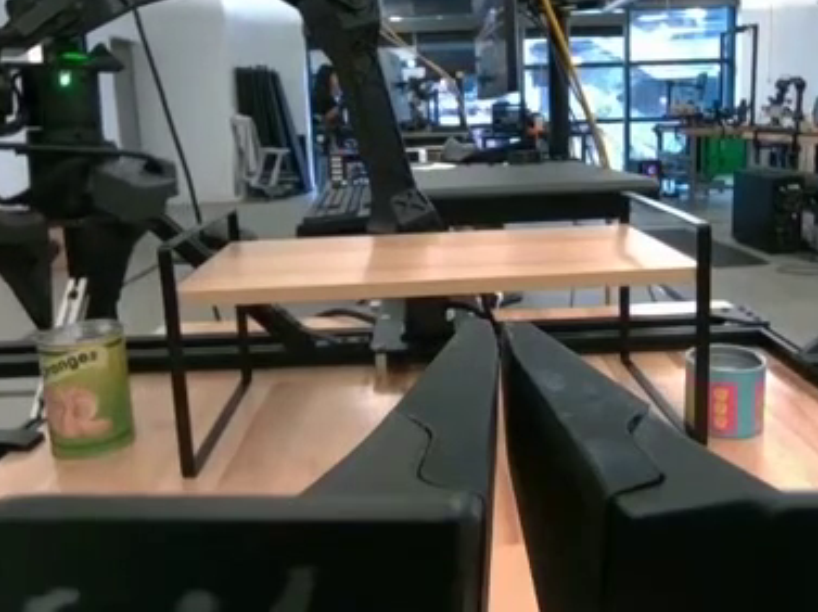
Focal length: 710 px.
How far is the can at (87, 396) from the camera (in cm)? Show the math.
Real size ≈ 11.2 cm
Opposite edges: (77, 321), (95, 455)
Size in the image = √((95 − 77)² + (455 − 321)²) = 135 px
Depth = focal length × real size ÷ size in the image = 710 × 11.2 ÷ 135 = 58.9 cm
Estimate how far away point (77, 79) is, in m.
0.540
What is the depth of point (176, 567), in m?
0.036
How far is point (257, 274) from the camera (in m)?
0.561
